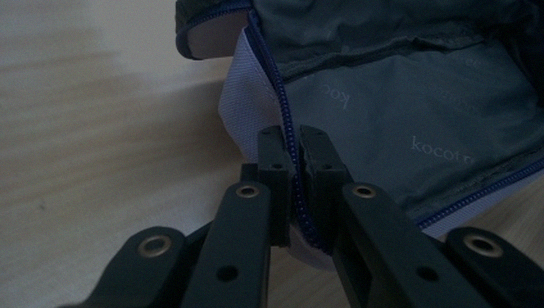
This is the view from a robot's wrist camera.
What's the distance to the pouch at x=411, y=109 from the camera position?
6.5 inches
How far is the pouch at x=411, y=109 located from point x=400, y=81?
0.8 inches
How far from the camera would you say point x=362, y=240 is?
2.5 inches
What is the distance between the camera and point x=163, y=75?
9.2 inches
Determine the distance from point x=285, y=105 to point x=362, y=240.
2.5 inches
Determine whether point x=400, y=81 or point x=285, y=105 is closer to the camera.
point x=285, y=105
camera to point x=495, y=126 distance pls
6.7 inches
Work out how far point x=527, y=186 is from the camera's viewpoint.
9.6 inches
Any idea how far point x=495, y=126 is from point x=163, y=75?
9.6 inches
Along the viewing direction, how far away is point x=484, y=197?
4.8 inches
